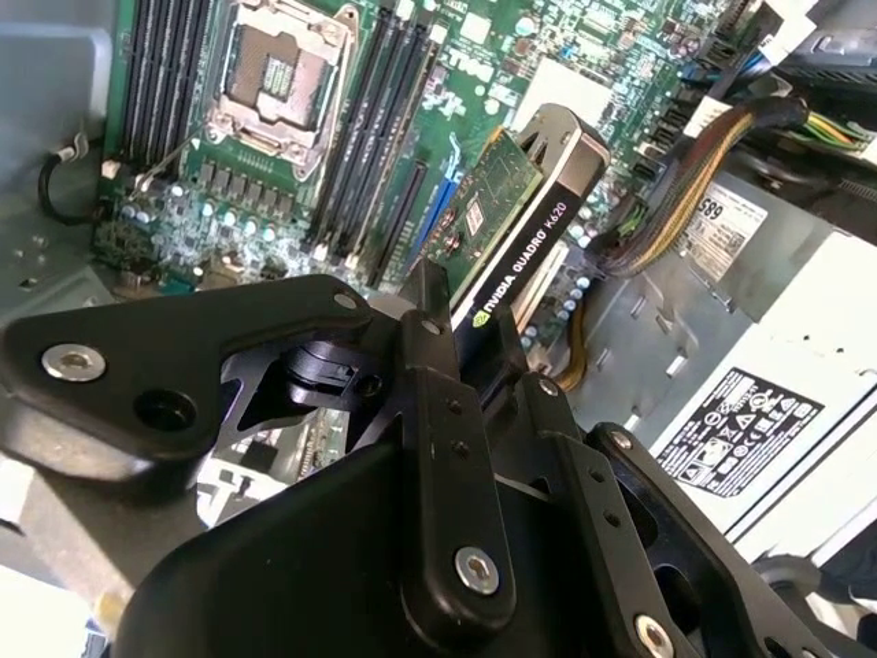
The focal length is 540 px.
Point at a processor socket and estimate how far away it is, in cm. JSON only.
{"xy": [291, 51], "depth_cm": 30.4}
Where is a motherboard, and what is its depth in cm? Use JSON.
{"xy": [291, 137], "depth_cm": 32.5}
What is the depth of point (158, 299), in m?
0.08
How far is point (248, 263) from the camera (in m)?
0.37
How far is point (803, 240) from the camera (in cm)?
21.6
